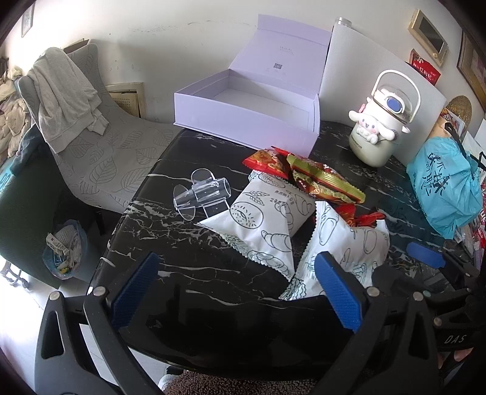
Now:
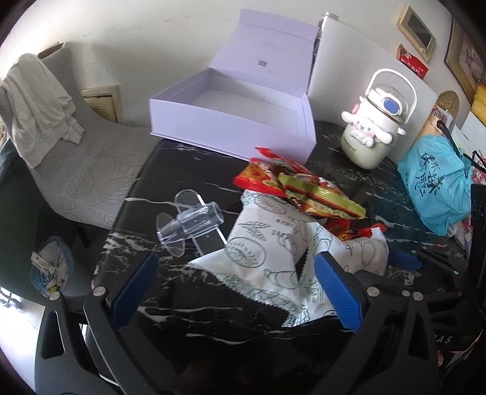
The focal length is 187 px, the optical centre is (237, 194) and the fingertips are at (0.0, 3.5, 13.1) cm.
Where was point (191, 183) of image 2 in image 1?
[206, 164]
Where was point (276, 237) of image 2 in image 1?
[273, 203]
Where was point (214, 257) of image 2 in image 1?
[219, 218]
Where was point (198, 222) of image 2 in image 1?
[209, 194]
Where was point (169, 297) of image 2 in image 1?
[175, 256]
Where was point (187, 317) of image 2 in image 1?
[189, 274]
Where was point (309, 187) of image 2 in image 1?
[313, 170]
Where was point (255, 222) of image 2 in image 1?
[257, 191]
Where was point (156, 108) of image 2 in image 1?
[179, 101]
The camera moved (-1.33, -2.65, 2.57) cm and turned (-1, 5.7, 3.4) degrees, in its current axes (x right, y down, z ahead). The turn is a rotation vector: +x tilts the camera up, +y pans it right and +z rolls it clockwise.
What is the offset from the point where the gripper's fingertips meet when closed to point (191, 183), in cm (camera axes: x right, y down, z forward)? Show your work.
Match in image 1: (206, 164)
Lens distortion: small
Corrected for the turn = (206, 164) rotated by (1, -5.7, -3.4) degrees = (185, 162)
Parallax in y = 162 − 183 = -21 px
Pixels from centre = 162 − 194 = -32 px
Depth = (focal length × move down − pixels from centre × move ahead) / parallax = (187 × (-2.65) − (-32) × 2.57) / (-21) = (-495.55 − (-82.24)) / (-21) = -413.31 / (-21) = 19.7 cm
Right of the camera ≈ -5.0 cm
Down from the camera ≈ -1.3 cm
Offset = (right, down, depth) − fingertips = (-5.0, -1.3, 19.7) − (0.0, 3.5, 13.1) = (-5.0, -4.8, 6.6) cm
Between the fingers? no
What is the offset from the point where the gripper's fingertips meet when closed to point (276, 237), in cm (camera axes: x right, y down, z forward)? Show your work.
Match in image 1: (273, 203)
Lens distortion: small
Corrected for the turn = (273, 203) rotated by (1, -5.7, -3.4) degrees = (254, 198)
Parallax in y = 198 − 237 = -39 px
Pixels from centre = 198 − 194 = 4 px
Depth = (focal length × move down − pixels from centre × move ahead) / parallax = (187 × (-2.65) − 4 × 2.57) / (-39) = (-495.55 − 10.28) / (-39) = -505.83 / (-39) = 13.0 cm
Right of the camera = (x − centre x) × depth / focal length = (276 − 237) × 13.0 / 187 = 2.7 cm
Down from the camera = (y − centre y) × depth / focal length = (237 − 194) × 13.0 / 187 = 3.0 cm
Offset = (right, down, depth) − fingertips = (2.7, 3.0, 13.0) − (0.0, 3.5, 13.1) = (2.7, -0.5, -0.1) cm
Between the fingers? maybe
